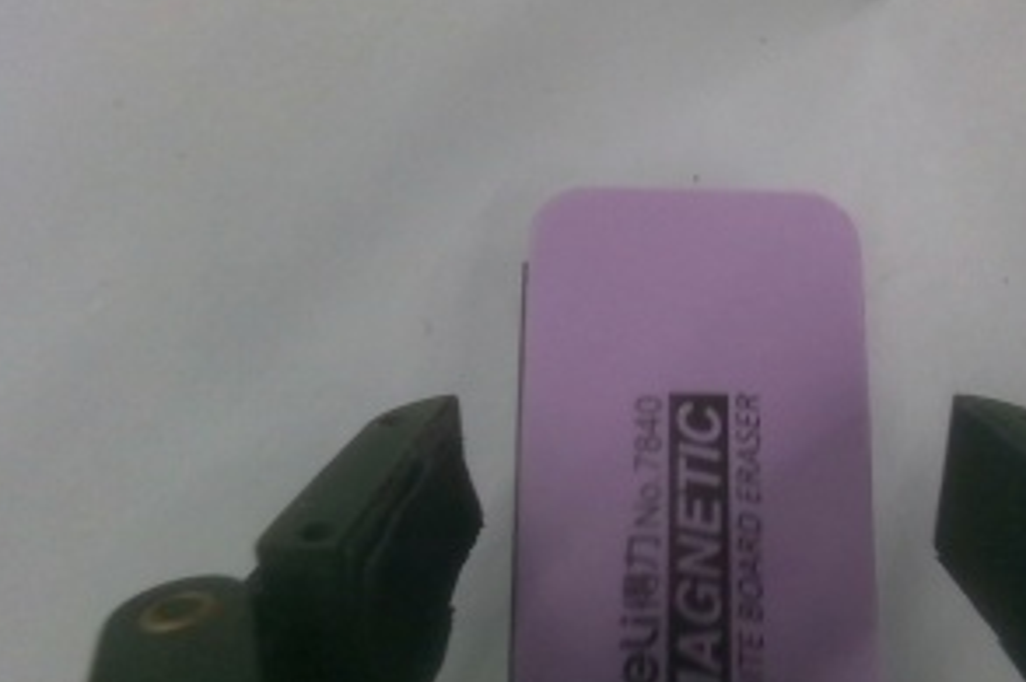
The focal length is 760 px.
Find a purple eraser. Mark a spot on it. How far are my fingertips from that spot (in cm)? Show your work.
Where the fingertips would meet: at (695, 449), depth ≈ 11.4 cm
Purple eraser: at (695, 634), depth ≈ 10.4 cm
Ahead = object depth - fingertip depth = 10.4 - 11.4 = -1.0 cm
Right of the fingertips ≈ -0.1 cm
Down from the fingertips ≈ 2.5 cm
Straight-line distance = √(ahead² + right² + down²) = √((-1.0)² + (-0.1)² + 2.5²) = 2.7 cm
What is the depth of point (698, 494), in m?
0.11
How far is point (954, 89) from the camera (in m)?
0.15
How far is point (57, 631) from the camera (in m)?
0.13
